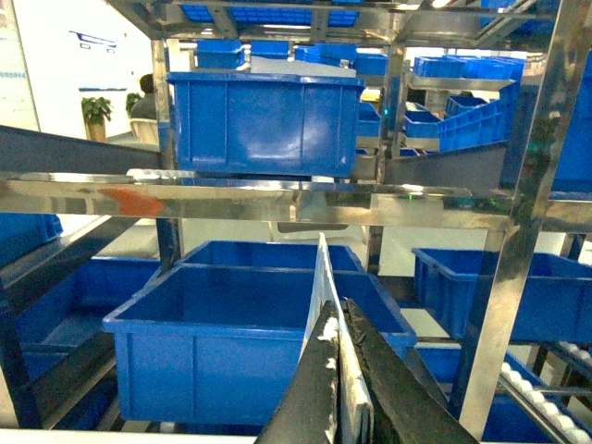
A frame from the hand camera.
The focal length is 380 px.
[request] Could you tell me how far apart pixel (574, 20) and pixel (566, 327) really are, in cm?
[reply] Just about 84.6 cm.
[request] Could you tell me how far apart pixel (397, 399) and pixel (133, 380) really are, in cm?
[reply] Just about 60.1 cm.
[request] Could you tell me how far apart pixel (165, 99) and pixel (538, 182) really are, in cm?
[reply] Just about 92.9 cm.
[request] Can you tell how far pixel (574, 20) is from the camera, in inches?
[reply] I'd estimate 13.2 in.
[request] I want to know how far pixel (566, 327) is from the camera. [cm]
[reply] It's roughly 93.1 cm from the lens.
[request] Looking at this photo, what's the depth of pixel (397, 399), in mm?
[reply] I'd say 66 mm.
